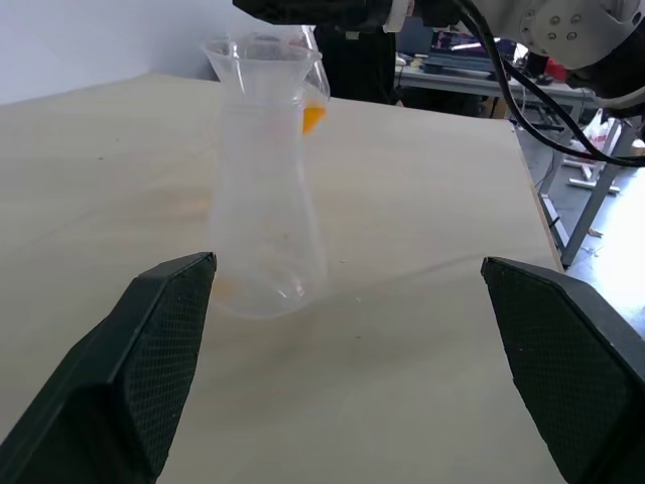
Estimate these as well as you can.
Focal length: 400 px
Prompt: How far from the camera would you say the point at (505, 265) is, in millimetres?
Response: 92mm

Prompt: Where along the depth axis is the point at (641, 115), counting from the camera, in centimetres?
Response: 26.6cm

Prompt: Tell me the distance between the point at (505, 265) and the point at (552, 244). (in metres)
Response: 0.335m

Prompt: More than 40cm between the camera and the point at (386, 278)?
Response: no

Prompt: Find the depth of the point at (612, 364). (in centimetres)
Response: 6.0cm

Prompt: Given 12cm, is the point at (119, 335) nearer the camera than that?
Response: yes

